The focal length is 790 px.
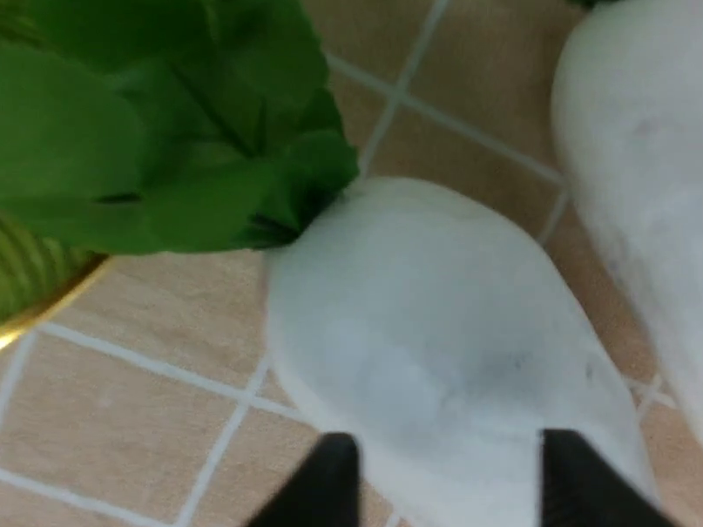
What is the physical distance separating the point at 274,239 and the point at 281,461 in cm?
7.5

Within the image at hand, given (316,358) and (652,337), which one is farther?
(652,337)

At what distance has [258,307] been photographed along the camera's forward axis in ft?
0.624

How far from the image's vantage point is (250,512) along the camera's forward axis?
0.200 metres

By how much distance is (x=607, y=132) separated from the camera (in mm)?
159

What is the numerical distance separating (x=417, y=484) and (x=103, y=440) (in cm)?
8.2

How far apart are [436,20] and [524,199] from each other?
47mm

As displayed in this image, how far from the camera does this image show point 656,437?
0.212 metres

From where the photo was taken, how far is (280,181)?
0.140 m

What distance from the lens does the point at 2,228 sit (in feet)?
0.553

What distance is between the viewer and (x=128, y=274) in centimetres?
18.5

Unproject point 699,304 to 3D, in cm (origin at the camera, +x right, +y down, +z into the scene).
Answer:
(7.3, 0.9, 16.0)

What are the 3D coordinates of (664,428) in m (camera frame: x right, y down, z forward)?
(0.086, 0.046, 0.211)

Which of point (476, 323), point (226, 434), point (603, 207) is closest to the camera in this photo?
point (476, 323)

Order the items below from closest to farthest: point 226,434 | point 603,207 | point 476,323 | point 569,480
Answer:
point 569,480
point 476,323
point 603,207
point 226,434

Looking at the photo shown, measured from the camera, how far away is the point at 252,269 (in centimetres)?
18.8

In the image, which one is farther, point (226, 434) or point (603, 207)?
point (226, 434)

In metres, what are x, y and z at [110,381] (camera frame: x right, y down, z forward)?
(-0.056, 0.027, 0.189)

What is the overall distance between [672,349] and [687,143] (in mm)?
47

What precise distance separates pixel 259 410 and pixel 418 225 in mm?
78

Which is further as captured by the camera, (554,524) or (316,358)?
(316,358)

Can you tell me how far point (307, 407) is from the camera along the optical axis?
15.4 cm

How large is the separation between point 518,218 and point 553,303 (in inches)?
2.05
